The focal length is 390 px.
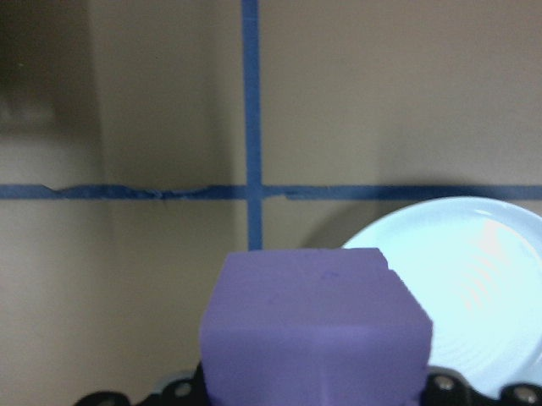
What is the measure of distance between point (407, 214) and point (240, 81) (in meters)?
0.132

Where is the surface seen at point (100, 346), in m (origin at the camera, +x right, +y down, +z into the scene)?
(-0.127, 0.106, 0.286)

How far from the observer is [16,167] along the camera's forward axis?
0.251 metres

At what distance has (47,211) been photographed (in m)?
0.258

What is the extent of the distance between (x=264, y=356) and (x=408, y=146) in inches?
7.22

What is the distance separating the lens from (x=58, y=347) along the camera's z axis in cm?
28.7

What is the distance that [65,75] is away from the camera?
0.235 m

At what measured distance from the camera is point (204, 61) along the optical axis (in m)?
0.231

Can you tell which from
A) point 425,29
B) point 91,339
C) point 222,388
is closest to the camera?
point 222,388

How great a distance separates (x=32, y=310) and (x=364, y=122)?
26.4cm

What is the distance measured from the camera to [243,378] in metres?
0.104

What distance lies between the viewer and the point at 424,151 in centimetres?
24.6

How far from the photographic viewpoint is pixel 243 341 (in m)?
0.102

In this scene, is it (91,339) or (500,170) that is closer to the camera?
(500,170)

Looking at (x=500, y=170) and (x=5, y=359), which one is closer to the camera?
(x=500, y=170)

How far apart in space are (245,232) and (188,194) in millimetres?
45

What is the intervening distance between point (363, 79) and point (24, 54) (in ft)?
0.663

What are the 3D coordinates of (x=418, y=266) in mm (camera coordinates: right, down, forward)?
(96, 42, 260)

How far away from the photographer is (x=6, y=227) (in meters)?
0.262

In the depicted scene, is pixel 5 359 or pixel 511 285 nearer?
pixel 511 285

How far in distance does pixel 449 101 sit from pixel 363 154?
59 mm

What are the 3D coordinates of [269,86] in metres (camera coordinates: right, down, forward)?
(-0.003, -0.070, 0.235)

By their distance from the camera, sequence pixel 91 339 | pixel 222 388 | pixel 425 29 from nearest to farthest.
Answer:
pixel 222 388
pixel 425 29
pixel 91 339
